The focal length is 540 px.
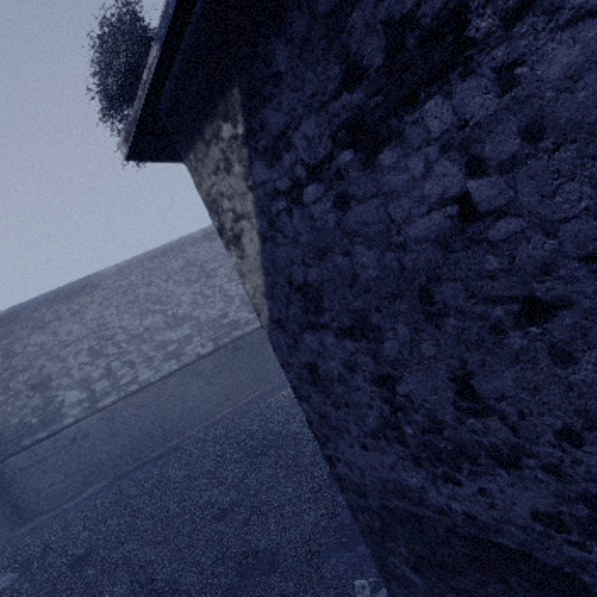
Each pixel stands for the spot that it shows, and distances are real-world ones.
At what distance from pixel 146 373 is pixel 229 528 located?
13.9 metres

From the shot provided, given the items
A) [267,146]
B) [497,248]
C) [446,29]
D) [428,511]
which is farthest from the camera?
[428,511]

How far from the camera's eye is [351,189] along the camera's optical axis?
12.8 ft

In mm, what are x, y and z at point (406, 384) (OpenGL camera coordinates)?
(859, -699, -4361)

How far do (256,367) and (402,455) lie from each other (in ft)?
71.7

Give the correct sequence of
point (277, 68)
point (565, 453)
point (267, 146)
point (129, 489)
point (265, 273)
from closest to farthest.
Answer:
point (565, 453) < point (277, 68) < point (267, 146) < point (265, 273) < point (129, 489)

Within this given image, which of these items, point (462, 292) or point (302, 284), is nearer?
point (462, 292)

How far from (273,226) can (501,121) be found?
2740 mm

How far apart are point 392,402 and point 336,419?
1.30 meters

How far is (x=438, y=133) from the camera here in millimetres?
3040

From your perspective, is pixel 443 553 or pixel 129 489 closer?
pixel 443 553

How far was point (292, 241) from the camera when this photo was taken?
4966mm

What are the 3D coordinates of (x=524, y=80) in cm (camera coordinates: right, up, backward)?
(100, 96, -251)

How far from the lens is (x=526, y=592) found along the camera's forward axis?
423 cm

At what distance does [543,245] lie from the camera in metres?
2.78

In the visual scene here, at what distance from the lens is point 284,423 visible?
17.8m

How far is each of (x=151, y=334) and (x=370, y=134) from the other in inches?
955

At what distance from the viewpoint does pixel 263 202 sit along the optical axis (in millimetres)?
5118

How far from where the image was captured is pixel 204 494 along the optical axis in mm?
14898

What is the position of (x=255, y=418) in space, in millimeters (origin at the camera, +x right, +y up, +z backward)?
(-1654, -4539, -20124)

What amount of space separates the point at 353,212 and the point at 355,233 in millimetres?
163

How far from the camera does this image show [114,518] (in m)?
15.8

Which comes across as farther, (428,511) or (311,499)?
(311,499)
